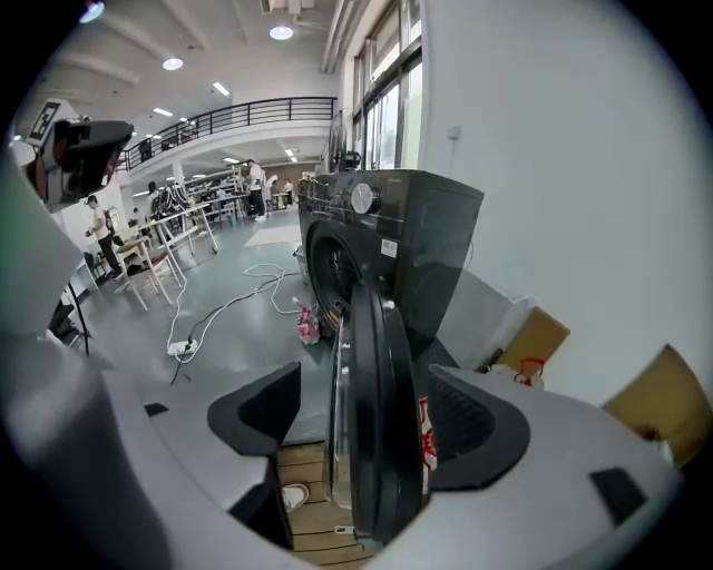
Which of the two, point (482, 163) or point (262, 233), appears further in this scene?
point (262, 233)

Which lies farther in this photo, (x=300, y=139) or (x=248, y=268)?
(x=300, y=139)

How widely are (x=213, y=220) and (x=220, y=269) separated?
522.2 cm

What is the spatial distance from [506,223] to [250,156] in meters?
8.503

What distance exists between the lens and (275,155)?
225.44 inches

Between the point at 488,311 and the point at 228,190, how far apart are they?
702.4 centimetres

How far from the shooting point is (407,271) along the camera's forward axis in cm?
36.5

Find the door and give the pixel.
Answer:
(373, 334)

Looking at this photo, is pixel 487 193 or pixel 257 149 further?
pixel 257 149

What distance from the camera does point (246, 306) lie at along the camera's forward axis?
1.220 metres

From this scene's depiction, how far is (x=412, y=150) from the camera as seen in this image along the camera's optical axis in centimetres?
171.5

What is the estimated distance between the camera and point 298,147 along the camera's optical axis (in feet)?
17.984

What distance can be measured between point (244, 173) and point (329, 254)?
688.1 cm

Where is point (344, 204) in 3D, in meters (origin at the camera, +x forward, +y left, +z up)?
(0.400, 0.033, 0.199)

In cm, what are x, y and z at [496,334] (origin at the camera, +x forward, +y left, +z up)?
(58.6, -59.6, -22.3)

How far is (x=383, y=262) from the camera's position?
374mm

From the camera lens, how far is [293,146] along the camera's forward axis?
5.282 metres

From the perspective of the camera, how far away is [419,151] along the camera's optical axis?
1.125m
